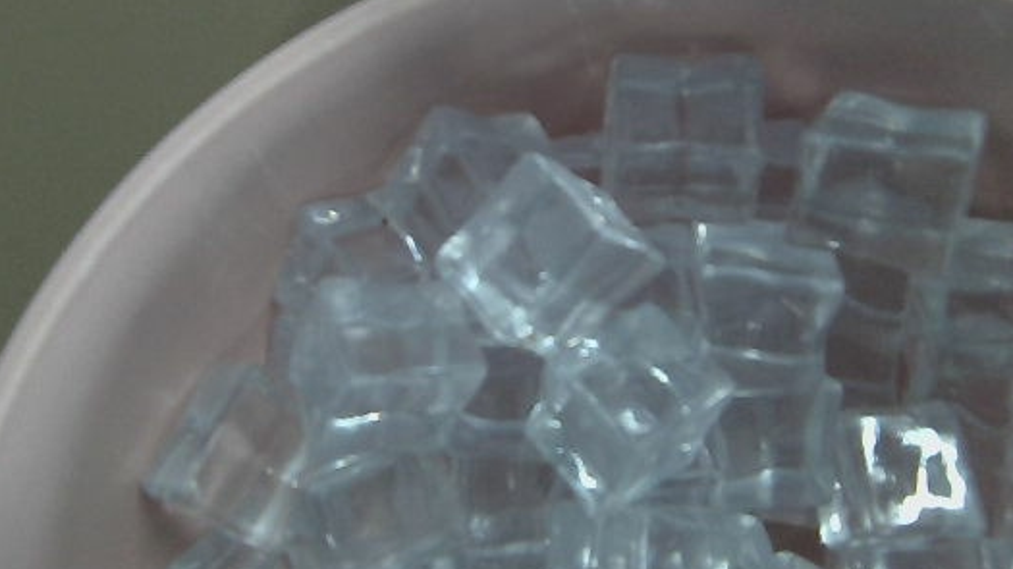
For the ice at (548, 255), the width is 2.7 cm.
